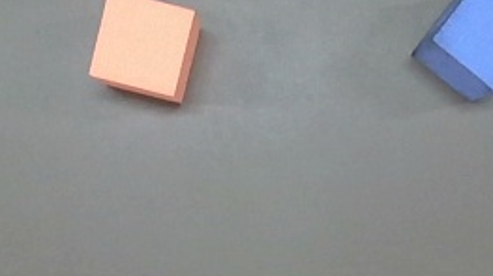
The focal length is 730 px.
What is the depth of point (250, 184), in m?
0.558
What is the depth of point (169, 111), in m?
0.553
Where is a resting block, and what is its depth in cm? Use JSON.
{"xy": [488, 30], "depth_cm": 48.8}
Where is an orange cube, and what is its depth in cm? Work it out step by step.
Pixel: (147, 40)
Opposite edges: (97, 34), (192, 58)
Size in pixels = √((192 - 97)² + (58 - 34)²) = 98 px
True size ≈ 6.5 cm
Distance = focal length · true size / size in pixels = 730 · 6.5 / 98 = 48.4 cm
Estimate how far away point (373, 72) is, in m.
0.551
